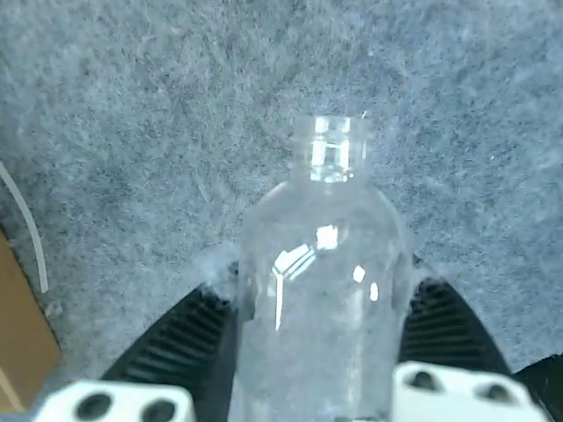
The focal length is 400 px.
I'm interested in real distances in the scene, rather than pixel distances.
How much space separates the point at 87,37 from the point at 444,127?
0.151 metres

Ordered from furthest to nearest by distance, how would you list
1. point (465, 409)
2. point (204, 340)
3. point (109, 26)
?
1. point (109, 26)
2. point (204, 340)
3. point (465, 409)

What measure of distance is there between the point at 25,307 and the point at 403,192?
0.200 meters

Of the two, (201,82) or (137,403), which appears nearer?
(137,403)

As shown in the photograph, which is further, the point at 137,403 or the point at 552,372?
the point at 552,372

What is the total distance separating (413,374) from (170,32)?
0.146 m

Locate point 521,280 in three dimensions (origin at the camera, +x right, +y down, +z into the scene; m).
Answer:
(0.124, 0.036, 0.206)

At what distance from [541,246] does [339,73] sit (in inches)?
5.18

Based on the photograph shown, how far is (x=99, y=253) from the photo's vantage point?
0.676 ft

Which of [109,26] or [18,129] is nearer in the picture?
[109,26]

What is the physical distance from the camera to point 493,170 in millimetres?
179

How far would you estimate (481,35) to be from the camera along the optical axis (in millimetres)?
153

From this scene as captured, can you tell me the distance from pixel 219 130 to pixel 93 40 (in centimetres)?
6.0

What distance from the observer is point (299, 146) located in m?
0.175

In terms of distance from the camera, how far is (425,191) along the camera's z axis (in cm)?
18.5

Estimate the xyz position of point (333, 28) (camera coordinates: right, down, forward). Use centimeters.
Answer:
(2.0, -7.0, 15.4)

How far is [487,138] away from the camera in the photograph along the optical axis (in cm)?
17.2

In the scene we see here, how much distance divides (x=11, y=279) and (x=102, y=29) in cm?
13.1

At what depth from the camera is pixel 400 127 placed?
17.2 cm

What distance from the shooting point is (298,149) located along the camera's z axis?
0.175 m

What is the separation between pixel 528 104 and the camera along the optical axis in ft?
0.539

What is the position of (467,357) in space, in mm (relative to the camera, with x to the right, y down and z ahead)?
(40, 31, 85)

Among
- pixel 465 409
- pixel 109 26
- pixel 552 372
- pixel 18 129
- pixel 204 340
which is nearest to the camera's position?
pixel 465 409
